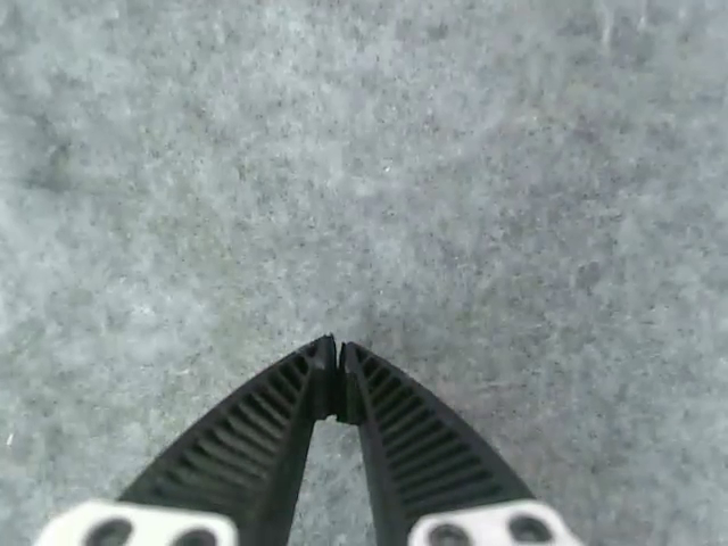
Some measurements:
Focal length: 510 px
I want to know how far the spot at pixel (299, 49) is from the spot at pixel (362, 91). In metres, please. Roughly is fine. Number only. 0.02
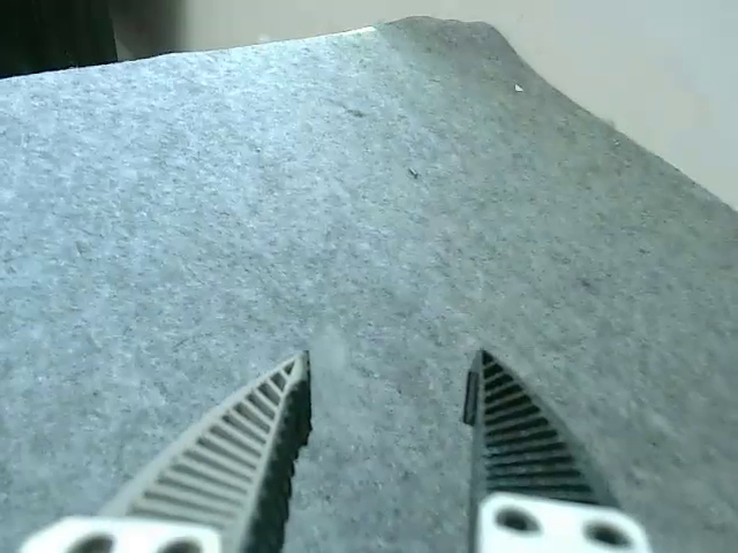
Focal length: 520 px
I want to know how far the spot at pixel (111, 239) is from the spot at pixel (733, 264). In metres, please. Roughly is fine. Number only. 0.34
